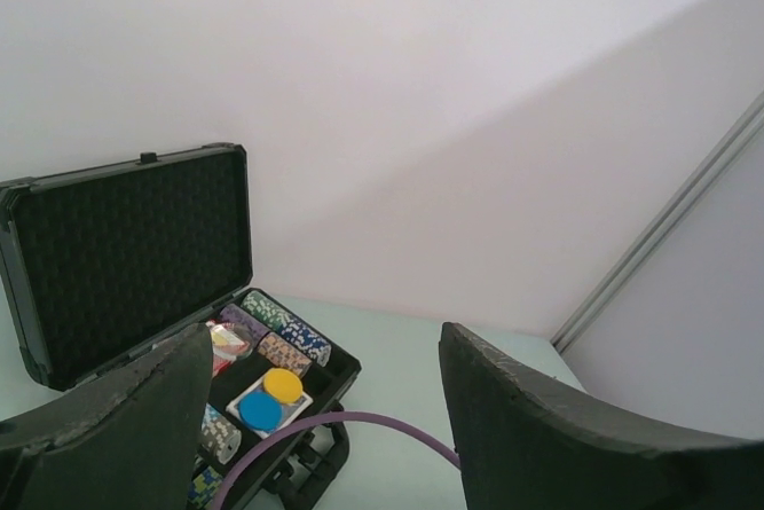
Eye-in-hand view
Does the blue disc at [258, 406] have a width larger than 0.9 inches? Yes.
distance the yellow disc at [282, 383] and the case at [119, 237] 10.0 inches.
